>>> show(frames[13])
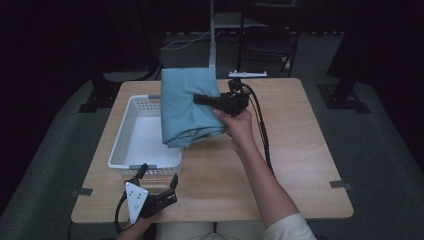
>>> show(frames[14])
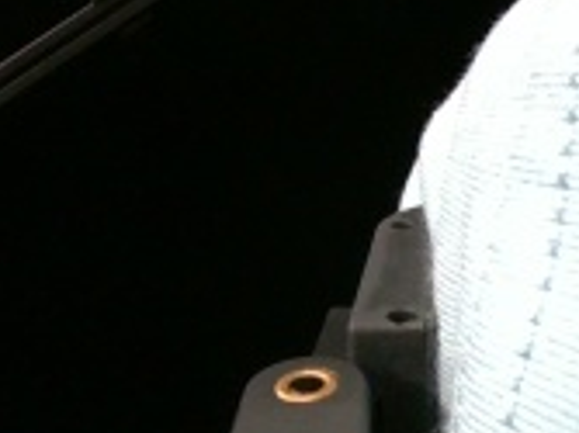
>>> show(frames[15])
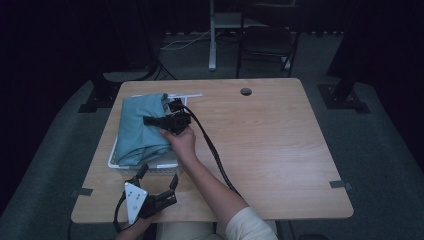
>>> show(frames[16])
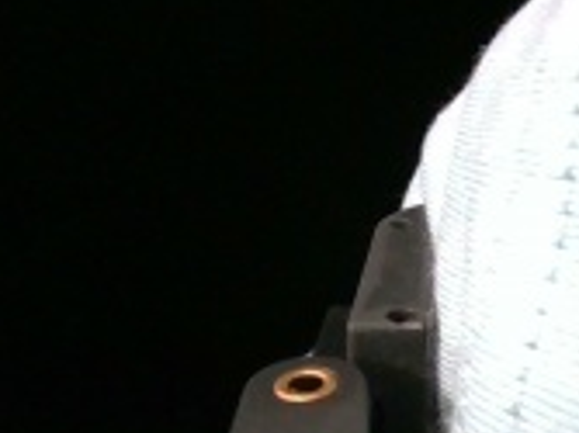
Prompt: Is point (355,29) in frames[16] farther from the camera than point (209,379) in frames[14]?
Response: no

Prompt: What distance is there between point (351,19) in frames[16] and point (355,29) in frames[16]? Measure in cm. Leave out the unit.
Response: 1.2

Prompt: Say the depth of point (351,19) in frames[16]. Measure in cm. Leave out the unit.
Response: 85.8

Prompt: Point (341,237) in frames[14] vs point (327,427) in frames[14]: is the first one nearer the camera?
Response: no

